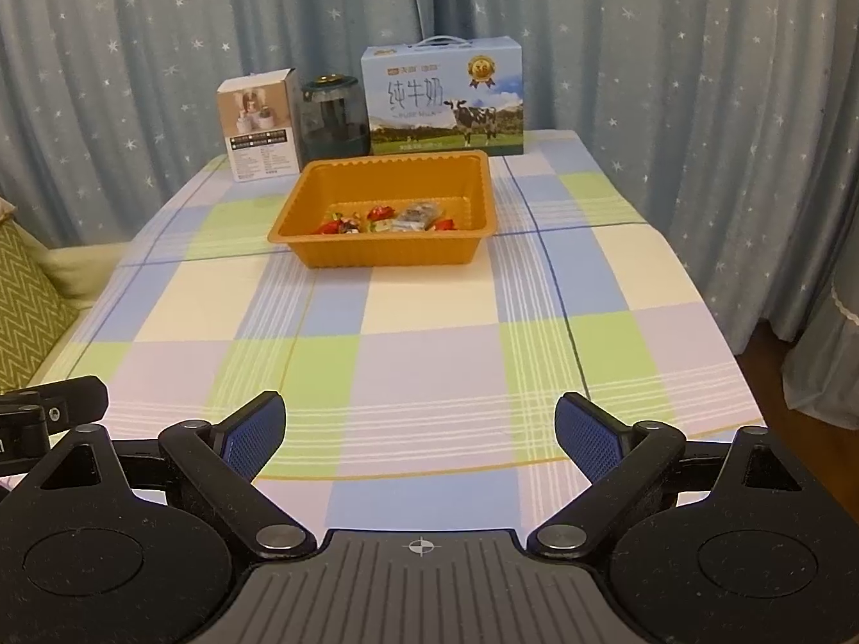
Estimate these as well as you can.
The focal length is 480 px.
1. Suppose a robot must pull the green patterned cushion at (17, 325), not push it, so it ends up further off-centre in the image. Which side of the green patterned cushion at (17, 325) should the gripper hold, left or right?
Left.
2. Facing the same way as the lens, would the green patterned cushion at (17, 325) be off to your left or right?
Left.
